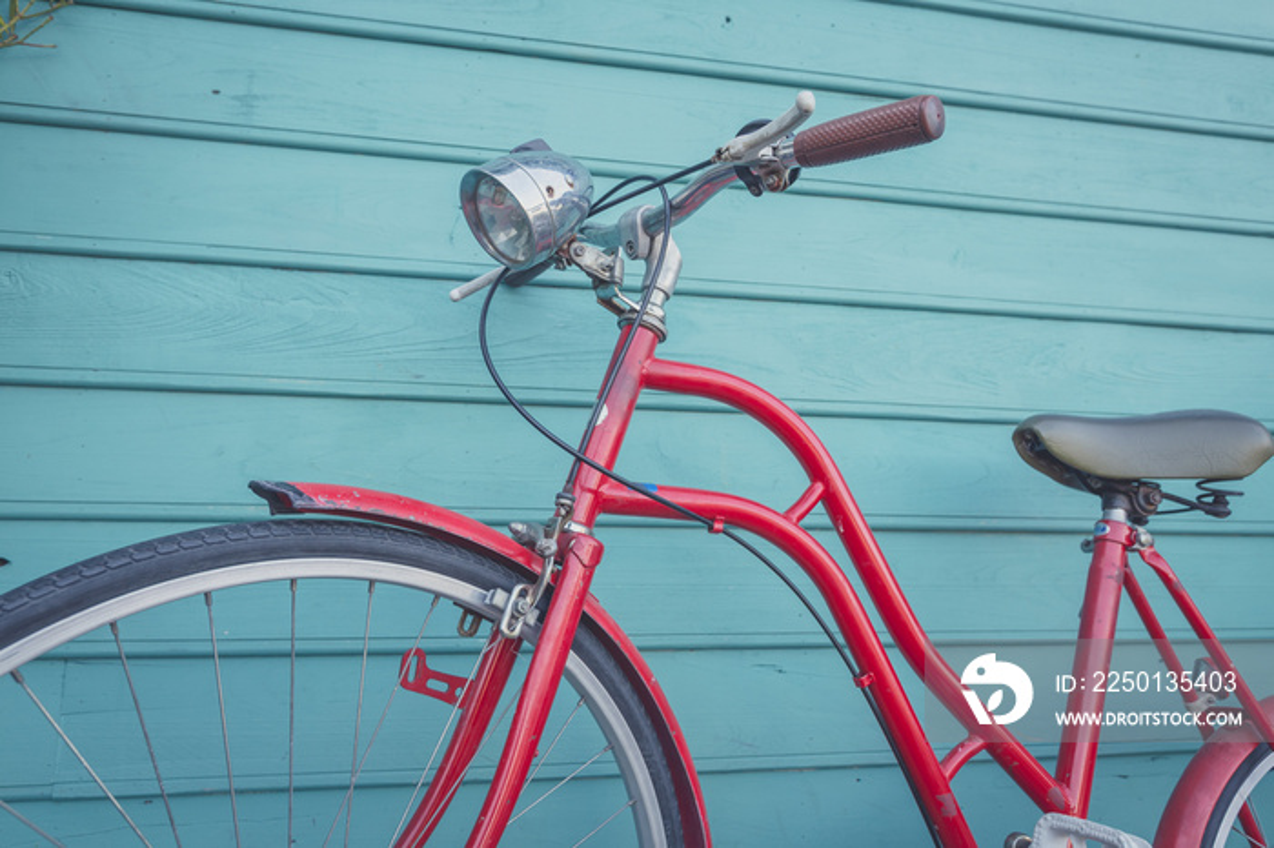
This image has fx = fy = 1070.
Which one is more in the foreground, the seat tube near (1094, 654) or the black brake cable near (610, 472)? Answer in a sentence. Measured from the camera, the closer of the seat tube near (1094, 654) and the black brake cable near (610, 472) is the black brake cable.
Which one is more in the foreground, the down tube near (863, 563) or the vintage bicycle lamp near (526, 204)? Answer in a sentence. Measured from the camera, the closer of the down tube near (863, 563) and the vintage bicycle lamp near (526, 204) is the vintage bicycle lamp.
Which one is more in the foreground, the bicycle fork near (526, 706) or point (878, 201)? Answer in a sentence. Measured from the camera, the closer of the bicycle fork near (526, 706) and point (878, 201) is the bicycle fork near (526, 706).
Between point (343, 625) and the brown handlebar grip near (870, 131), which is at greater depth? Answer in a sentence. Of point (343, 625) and the brown handlebar grip near (870, 131), the one farther from the camera is point (343, 625).
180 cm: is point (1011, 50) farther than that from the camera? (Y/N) N
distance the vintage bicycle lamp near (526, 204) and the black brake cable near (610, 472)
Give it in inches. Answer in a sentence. From the vintage bicycle lamp near (526, 204) to the black brake cable near (610, 472) it is 9 in.
